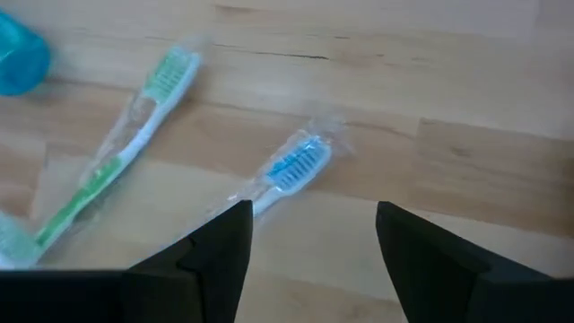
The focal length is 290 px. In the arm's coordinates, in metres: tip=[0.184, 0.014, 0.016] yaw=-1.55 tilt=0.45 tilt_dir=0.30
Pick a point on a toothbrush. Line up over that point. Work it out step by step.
Toothbrush: at (291, 173)
Spot straight below the gripper: (317, 207)
Gap right in the image ≈ -0.012 m
Gap up in the image ≈ 0.016 m
Image right, in the arm's axes = (cos(yaw), sin(yaw)) = (cos(-1.55), sin(-1.55)) = (0.021, -1.000)
Image up, in the arm's axes = (-sin(yaw), cos(yaw)) = (1.000, 0.021)
Move = gap right * image right + gap up * image up = -0.012 * (0.021, -1.000) + 0.016 * (1.000, 0.021) = (0.016, 0.012) m
Target = tip + move = (0.184, 0.014) + (0.016, 0.012) = (0.200, 0.026) m
Distance to move = sqrt(0.016^2 + 0.012^2) = 0.02000 m
Lined up before moving (within 0.02 m)? 0.02000 >= 0.02, so no
